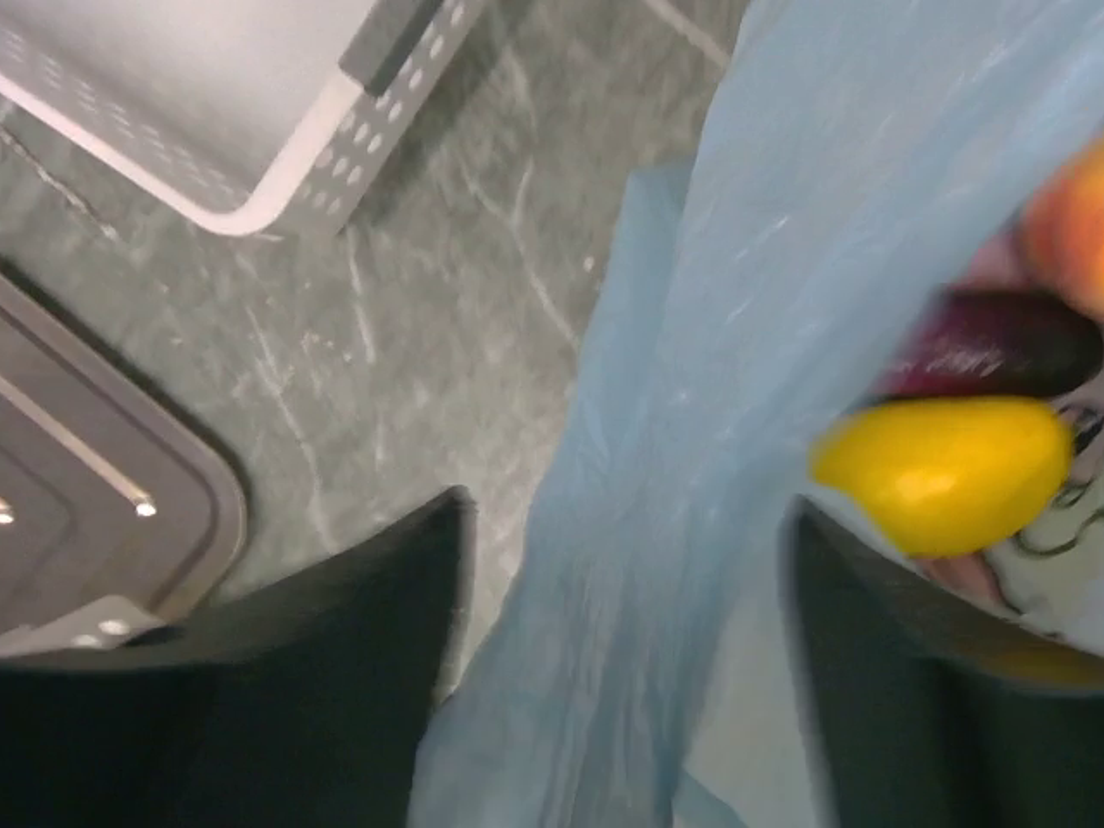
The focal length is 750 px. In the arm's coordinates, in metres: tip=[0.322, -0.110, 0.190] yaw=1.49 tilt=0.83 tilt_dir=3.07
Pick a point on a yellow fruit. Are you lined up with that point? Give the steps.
Yellow fruit: at (947, 466)
Where the gripper would land if lowered vertically: (647, 437)
Offset right in the picture ≈ 0.113 m
Offset up in the picture ≈ -0.005 m
Picture right, in the arm's axes = (cos(yaw), sin(yaw)) = (cos(1.49), sin(1.49)) = (0.081, 0.997)
Picture up, in the arm's axes = (-sin(yaw), cos(yaw)) = (-0.997, 0.081)
Move = offset right × picture right + offset up × picture up = 0.113 × (0.081, 0.997) + (-0.005) × (-0.997, 0.081) = (0.014, 0.112) m
Target = tip + move = (0.322, -0.110) + (0.014, 0.112) = (0.336, 0.002) m
Length of the move = √(0.014² + 0.112²) = 0.113 m
Lined up (within 0.02 m)? 0.113 ≥ 0.02, so no
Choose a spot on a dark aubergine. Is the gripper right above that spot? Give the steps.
Dark aubergine: at (1003, 344)
Where the gripper would land if lowered vertically: (647, 437)
Offset right in the picture ≈ 0.138 m
Offset up in the picture ≈ 0.041 m
Picture right, in the arm's axes = (cos(yaw), sin(yaw)) = (cos(1.49), sin(1.49)) = (0.081, 0.997)
Picture up, in the arm's axes = (-sin(yaw), cos(yaw)) = (-0.997, 0.081)
Move = offset right × picture right + offset up × picture up = 0.138 × (0.081, 0.997) + 0.041 × (-0.997, 0.081) = (-0.030, 0.141) m
Target = tip + move = (0.322, -0.110) + (-0.030, 0.141) = (0.292, 0.031) m
Length of the move = √((-0.030)² + 0.141²) = 0.144 m
Lined up (within 0.02 m)? 0.144 ≥ 0.02, so no
